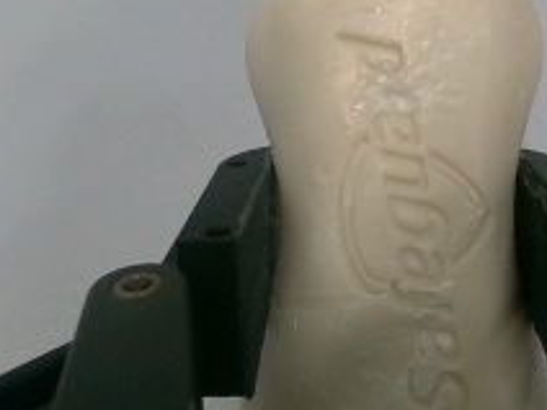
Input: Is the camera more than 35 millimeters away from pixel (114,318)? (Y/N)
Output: Y
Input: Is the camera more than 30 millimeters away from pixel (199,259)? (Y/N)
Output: Y
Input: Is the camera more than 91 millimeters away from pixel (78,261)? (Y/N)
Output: Y
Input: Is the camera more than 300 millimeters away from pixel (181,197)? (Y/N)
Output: N
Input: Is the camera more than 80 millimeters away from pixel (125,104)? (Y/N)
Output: Y
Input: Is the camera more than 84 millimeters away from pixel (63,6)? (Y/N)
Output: Y
